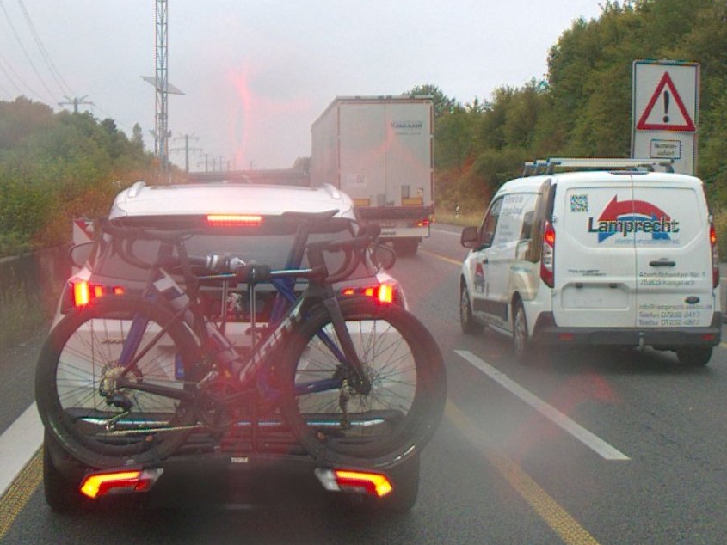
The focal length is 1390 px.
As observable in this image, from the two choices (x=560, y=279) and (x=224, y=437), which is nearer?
(x=224, y=437)

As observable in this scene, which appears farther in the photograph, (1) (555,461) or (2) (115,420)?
(1) (555,461)

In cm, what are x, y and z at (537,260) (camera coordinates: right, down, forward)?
(157, -12, 1277)

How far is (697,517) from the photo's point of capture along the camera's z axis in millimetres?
6870

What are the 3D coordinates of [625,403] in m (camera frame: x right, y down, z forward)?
(1.99, 0.95, 10.88)

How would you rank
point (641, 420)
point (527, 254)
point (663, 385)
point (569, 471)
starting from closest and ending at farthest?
1. point (569, 471)
2. point (641, 420)
3. point (663, 385)
4. point (527, 254)

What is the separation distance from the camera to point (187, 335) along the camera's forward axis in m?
5.49

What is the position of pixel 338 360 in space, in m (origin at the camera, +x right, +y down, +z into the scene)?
(-0.11, 0.37, 6.18)

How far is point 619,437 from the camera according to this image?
9153mm

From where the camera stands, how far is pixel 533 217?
13.4 meters

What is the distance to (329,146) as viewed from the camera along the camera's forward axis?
40088mm

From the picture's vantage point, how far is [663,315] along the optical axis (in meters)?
12.3

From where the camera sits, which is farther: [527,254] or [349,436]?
[527,254]

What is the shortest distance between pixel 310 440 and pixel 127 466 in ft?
2.40

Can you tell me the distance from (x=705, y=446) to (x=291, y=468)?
432 cm

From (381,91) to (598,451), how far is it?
27.9 metres

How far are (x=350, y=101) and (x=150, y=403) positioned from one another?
101 feet

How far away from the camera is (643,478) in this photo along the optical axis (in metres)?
7.91

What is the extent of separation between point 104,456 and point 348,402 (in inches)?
46.6

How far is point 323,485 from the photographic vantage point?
17.9 ft

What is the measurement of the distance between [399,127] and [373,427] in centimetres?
3097

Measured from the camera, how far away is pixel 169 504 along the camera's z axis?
5.39 metres

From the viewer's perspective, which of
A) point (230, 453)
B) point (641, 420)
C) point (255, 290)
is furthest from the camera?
point (641, 420)
